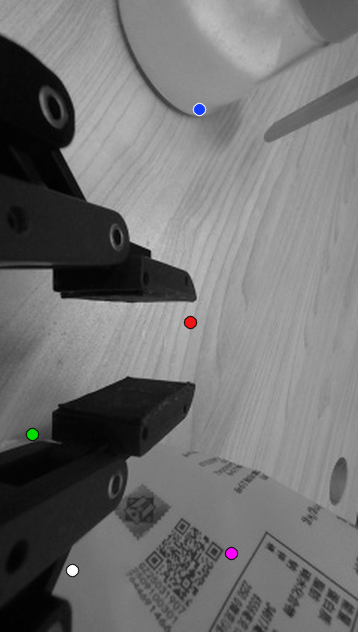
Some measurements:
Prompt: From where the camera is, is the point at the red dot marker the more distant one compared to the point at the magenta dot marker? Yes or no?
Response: yes

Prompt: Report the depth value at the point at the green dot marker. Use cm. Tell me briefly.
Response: Roughly 12.7 cm.

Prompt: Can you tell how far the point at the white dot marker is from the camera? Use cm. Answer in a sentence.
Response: It's 7.8 cm away.

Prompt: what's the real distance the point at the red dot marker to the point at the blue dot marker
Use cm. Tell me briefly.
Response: Straight line: 11.5 cm.

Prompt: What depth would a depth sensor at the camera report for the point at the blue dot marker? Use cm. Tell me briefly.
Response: Approximately 17.2 cm.

